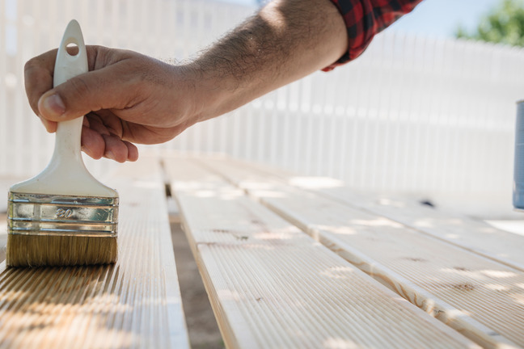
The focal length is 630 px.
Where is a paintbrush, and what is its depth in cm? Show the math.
Location: (62, 192)
Endpoints: (57, 265), (74, 20)
Size in the image = √((74 − 57)² + (265 − 20)²) = 246 px
Real size ≈ 17.6 cm
Distance from the camera = focal length × real size ÷ size in the image = 630 × 17.6 ÷ 246 = 45.1 cm
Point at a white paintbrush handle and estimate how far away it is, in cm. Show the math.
Location: (66, 136)
Endpoints: (65, 195), (73, 20)
Size in the image = √((73 − 65)² + (195 − 20)²) = 175 px
Real size ≈ 12.6 cm
Distance from the camera = focal length × real size ÷ size in the image = 630 × 12.6 ÷ 175 = 45.4 cm
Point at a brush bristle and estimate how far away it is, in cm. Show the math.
Location: (60, 250)
Endpoints: (6, 250), (116, 250)
Size in the image = 116 − 6 = 110 px
Real size ≈ 8.0 cm
Distance from the camera = focal length × real size ÷ size in the image = 630 × 8.0 ÷ 110 = 45.8 cm
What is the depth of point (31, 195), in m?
0.44
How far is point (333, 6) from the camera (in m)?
0.66
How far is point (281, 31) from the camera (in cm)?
62.4
